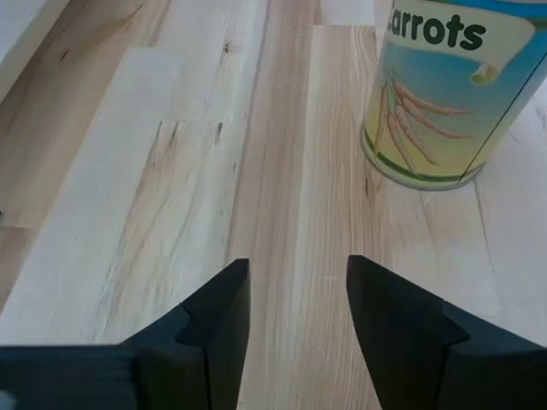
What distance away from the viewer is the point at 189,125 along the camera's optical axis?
22.0 cm

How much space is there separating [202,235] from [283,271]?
0.144 feet

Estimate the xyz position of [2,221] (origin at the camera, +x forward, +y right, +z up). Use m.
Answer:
(0.189, -0.143, -0.009)

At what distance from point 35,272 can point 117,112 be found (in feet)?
0.35

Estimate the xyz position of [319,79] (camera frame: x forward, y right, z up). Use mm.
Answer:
(237, 29, 80)

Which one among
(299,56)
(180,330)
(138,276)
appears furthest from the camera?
(299,56)

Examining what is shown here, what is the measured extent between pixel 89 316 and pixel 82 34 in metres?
0.22

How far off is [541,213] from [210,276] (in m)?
0.16

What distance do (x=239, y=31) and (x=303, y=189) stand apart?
0.478ft

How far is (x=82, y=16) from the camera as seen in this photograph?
0.29m

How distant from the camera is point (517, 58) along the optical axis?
0.414 ft

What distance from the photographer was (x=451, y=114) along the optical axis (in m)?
0.15

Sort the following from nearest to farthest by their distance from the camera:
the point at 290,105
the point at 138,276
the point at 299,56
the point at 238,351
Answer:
the point at 238,351, the point at 138,276, the point at 290,105, the point at 299,56

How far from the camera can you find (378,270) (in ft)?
0.31

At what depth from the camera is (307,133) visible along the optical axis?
0.21m

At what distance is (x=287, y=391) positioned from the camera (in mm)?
143

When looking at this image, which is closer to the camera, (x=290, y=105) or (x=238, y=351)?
(x=238, y=351)

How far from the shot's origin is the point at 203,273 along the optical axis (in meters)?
0.17

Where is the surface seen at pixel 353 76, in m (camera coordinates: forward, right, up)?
(0.237, 0.051, 0.082)

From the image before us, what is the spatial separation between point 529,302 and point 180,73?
0.23 m

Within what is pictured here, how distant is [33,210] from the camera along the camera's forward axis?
0.19 metres

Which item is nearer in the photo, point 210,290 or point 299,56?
point 210,290

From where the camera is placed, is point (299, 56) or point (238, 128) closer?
point (238, 128)
